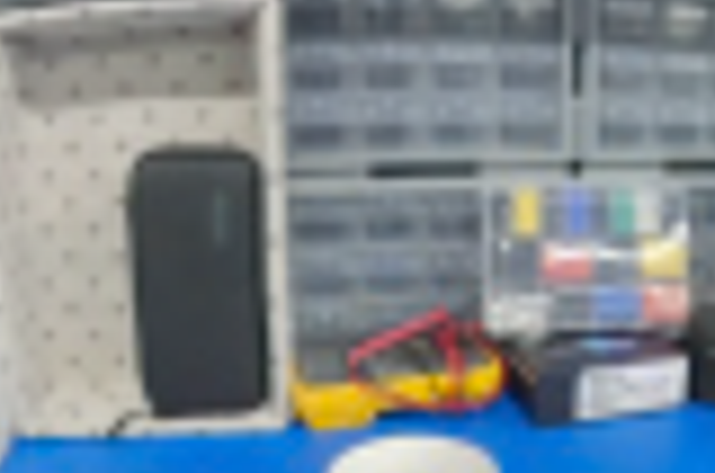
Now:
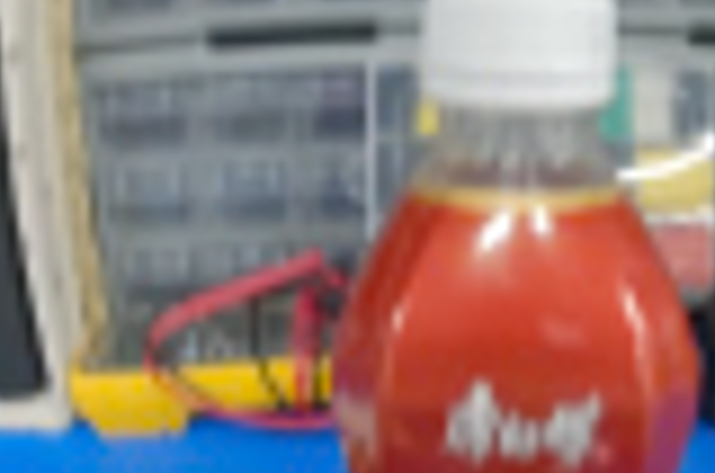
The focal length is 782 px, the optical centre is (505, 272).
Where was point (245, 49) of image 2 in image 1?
[393, 178]
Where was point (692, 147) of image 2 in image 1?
[671, 236]
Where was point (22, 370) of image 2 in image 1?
[250, 391]
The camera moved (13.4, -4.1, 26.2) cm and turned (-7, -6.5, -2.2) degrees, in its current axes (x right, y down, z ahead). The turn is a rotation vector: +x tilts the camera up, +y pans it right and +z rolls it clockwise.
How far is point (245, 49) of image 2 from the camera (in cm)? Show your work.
Match in image 1: (393, 178)
Lens distortion: too large to triangulate
Depth ≈ 42.3 cm
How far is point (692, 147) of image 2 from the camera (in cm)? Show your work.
Match in image 1: (671, 236)
Lens distortion: small
With the camera's turn undone = (671, 236) rotated by (7, 6.5, 2.2) degrees = (773, 145)
Disparity in x = 773 − 692 = 81 px
Pixels from centre = 773 − 505 = 268 px
Depth = (focal length × move right − pixels from centre × move ahead) / disparity = (782 × 13.4 − 268 × 26.2) / 81 = (10478.8 − 7021.6) / 81 = 3457.2 / 81 = 42.7 cm
